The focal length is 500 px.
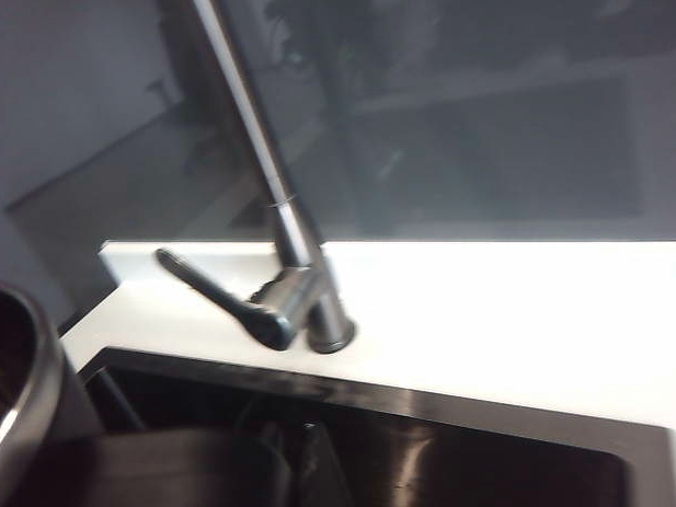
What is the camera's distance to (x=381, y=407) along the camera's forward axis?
0.353 meters

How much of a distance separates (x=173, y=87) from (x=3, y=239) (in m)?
0.436

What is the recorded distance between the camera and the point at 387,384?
377 mm

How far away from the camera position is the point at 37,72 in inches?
19.71

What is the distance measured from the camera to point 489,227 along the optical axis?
404mm

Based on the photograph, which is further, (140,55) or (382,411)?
(140,55)

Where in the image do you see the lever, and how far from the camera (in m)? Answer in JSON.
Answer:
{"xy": [222, 302], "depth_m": 0.353}

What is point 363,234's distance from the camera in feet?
1.507

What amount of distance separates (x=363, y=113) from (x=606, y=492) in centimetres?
29.7

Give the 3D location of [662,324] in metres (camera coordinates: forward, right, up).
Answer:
(0.355, 0.232, -0.051)

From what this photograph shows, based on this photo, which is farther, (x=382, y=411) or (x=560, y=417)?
(x=382, y=411)

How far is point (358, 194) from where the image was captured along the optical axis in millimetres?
435

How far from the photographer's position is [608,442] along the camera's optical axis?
290 mm

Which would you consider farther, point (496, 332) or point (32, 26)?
point (32, 26)

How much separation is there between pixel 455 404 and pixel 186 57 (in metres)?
0.350

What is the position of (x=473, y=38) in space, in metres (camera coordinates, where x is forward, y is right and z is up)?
(0.329, 0.090, 0.142)

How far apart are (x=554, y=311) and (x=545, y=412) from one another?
103 millimetres

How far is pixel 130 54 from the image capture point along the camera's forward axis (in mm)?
444
